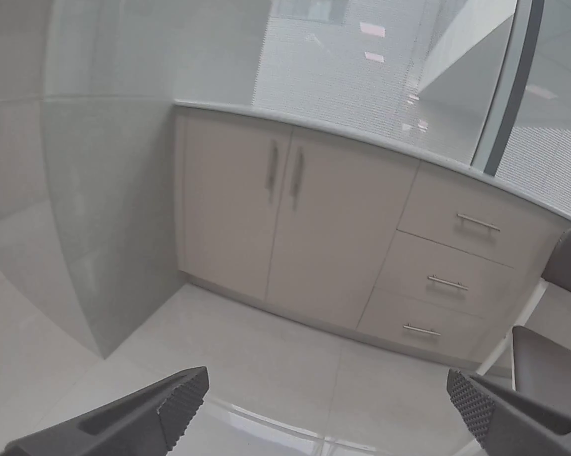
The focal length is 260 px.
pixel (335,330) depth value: 102.7 cm.
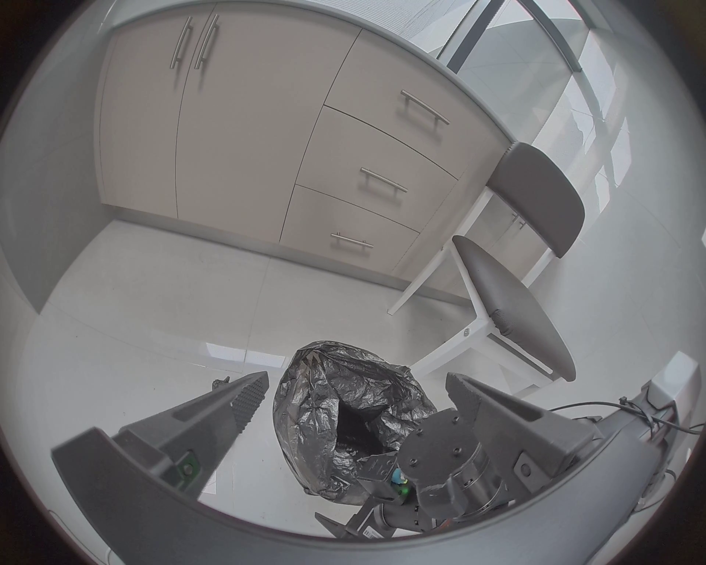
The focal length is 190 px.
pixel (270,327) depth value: 53.3 cm.
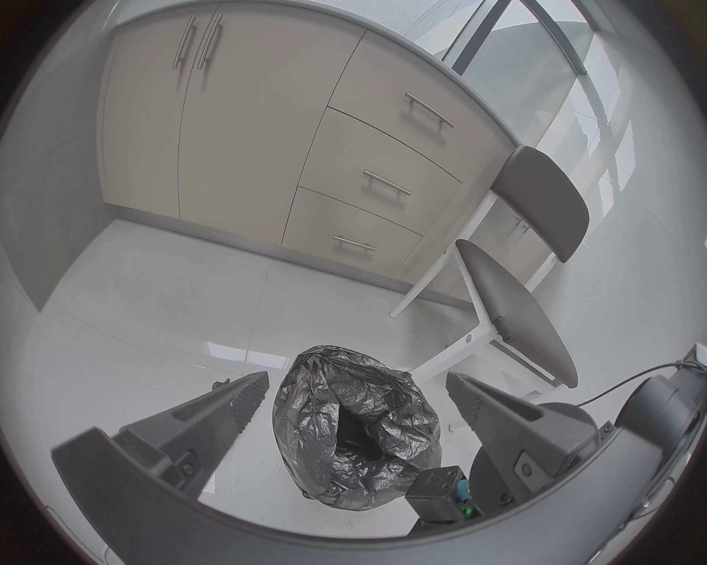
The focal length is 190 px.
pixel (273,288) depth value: 63.4 cm.
